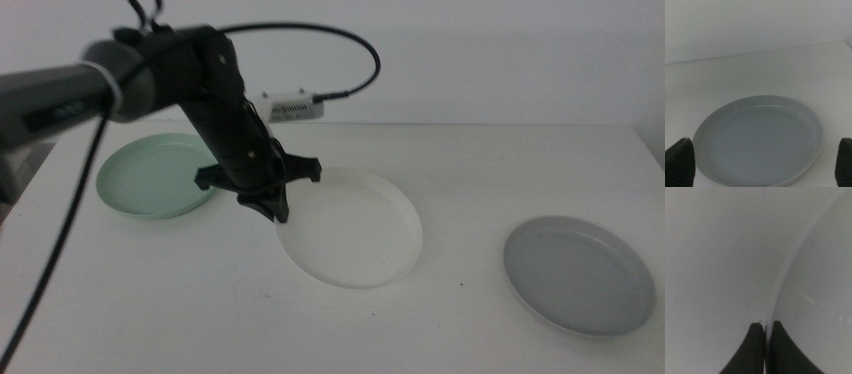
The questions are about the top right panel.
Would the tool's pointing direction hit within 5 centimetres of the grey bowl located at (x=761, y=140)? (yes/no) no
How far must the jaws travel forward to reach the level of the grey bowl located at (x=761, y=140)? about 20 centimetres
